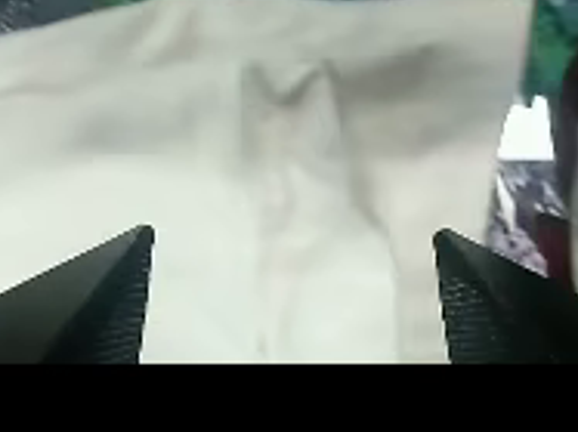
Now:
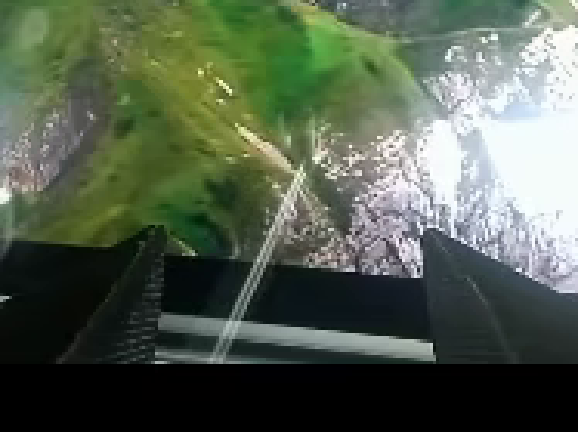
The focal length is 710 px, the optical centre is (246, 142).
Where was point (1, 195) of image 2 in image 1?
out of view
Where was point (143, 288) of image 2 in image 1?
on the gripper
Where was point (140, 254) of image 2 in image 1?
on the gripper
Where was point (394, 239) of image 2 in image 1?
out of view
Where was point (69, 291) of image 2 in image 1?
on the gripper
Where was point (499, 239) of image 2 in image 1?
out of view
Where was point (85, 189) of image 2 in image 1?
out of view
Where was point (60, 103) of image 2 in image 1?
out of view
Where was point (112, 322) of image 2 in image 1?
on the gripper
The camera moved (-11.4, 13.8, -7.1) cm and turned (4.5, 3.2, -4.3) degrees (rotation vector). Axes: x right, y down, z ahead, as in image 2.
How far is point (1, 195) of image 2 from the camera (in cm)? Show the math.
In image 1: out of view, so can't triangulate
Depth by eye: about 46.8 cm
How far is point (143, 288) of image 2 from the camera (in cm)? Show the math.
In image 1: it moves with the camera, so can't triangulate
Depth by eye: about 14.7 cm
